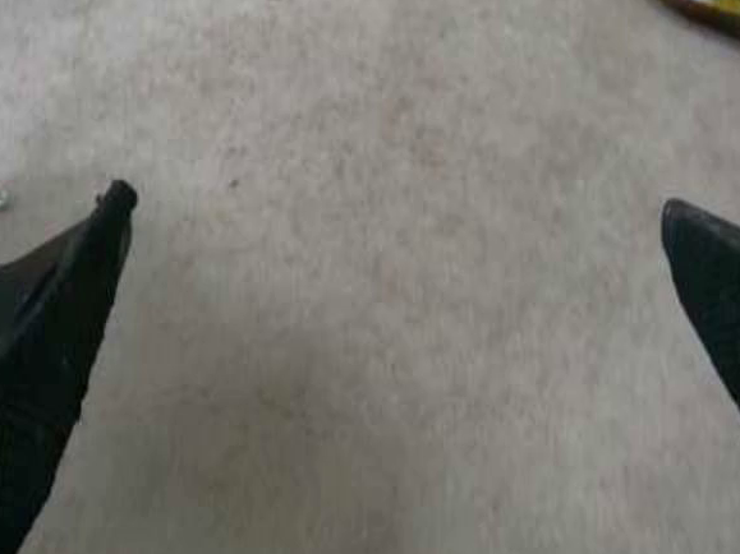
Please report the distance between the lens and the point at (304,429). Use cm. 30.6 centimetres
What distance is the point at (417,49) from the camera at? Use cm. 46.4 centimetres
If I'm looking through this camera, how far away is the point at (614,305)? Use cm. 34.5 centimetres
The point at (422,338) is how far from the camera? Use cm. 33.3 centimetres
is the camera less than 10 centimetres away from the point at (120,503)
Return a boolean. false
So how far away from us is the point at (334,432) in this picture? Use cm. 30.6 centimetres
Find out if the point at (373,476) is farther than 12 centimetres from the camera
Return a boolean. true
